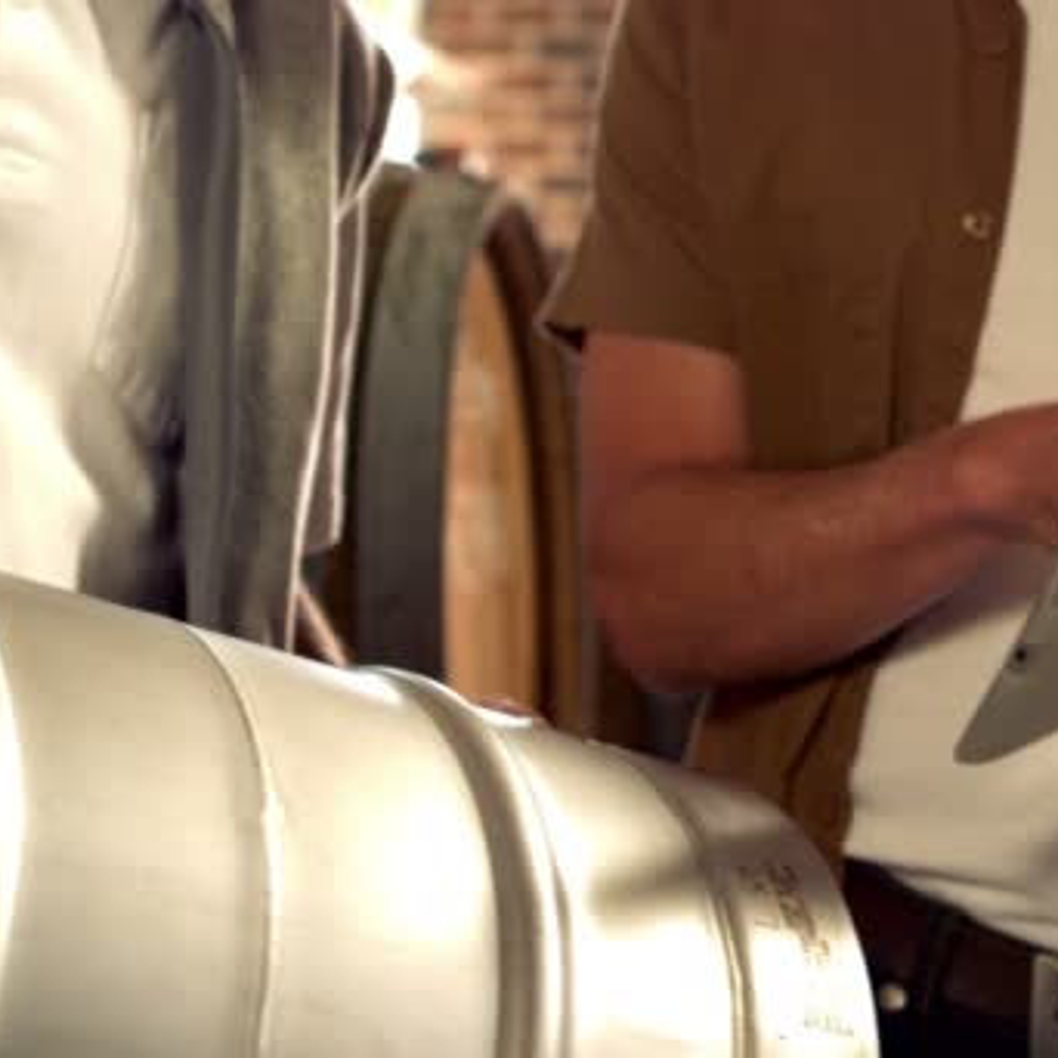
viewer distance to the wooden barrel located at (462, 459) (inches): 123
